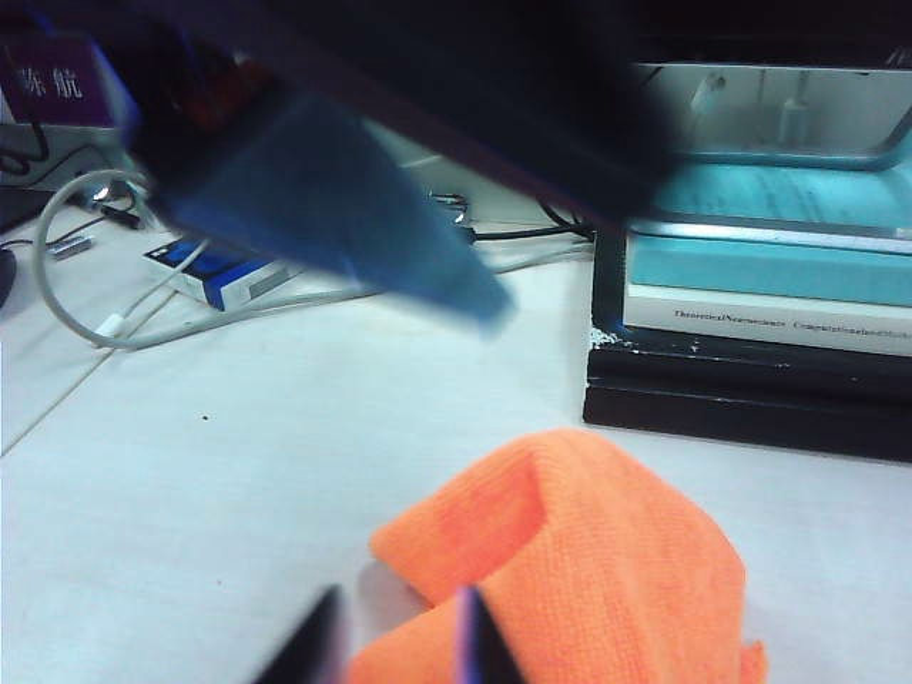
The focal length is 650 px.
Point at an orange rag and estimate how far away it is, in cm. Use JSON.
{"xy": [609, 580], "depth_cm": 17.5}
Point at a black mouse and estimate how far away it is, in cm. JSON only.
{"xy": [7, 260], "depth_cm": 52.2}
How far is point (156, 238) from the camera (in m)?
0.60
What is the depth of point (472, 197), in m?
0.62
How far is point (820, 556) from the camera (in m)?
0.31
